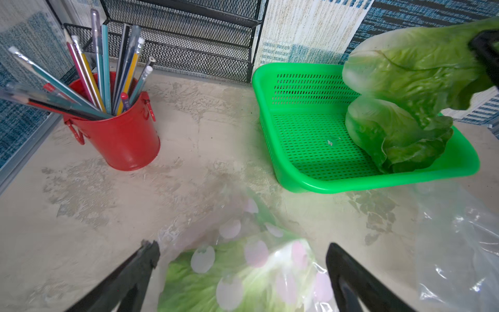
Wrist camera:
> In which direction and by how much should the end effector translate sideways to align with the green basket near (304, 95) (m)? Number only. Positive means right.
0.146
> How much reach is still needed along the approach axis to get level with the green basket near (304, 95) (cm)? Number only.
35.6
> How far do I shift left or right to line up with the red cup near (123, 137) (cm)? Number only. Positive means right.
-16.0
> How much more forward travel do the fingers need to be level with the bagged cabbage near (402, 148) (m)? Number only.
0.212
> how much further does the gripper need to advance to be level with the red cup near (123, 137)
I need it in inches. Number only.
6.2
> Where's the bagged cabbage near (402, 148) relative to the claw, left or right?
right
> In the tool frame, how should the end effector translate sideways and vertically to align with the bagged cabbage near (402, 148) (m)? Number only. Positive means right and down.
(0.283, 0.046)
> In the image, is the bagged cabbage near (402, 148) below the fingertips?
no
